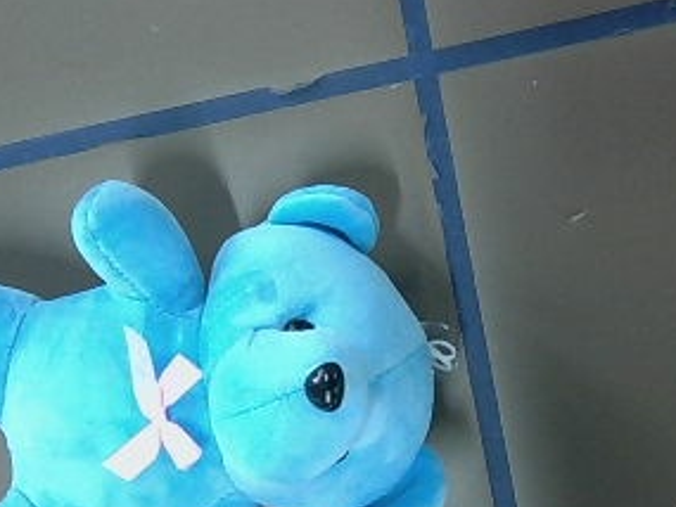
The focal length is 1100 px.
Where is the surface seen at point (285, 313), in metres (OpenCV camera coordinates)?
(-0.019, 0.022, 0.401)

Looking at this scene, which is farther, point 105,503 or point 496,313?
point 496,313

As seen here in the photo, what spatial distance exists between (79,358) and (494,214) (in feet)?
0.58

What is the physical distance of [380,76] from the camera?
45.2 cm

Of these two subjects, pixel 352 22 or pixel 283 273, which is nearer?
pixel 283 273

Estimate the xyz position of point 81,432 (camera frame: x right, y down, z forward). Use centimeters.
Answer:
(-9.8, 6.9, 41.7)

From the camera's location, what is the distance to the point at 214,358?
1.336 ft

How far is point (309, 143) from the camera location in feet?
1.50

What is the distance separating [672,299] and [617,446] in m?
0.07

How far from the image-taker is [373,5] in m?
0.45

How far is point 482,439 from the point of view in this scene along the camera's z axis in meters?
0.46

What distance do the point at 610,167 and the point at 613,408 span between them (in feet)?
0.33

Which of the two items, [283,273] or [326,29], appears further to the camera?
[326,29]

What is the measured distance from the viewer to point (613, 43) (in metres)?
0.44

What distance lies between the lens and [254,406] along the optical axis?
0.39 meters

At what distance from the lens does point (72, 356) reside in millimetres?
422

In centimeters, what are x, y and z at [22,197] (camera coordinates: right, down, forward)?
(-13.5, -2.4, 47.2)

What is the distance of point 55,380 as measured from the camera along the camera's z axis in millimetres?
421

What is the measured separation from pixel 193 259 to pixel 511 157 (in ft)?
0.44

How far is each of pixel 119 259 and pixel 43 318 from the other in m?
0.05

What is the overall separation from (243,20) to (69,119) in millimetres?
84
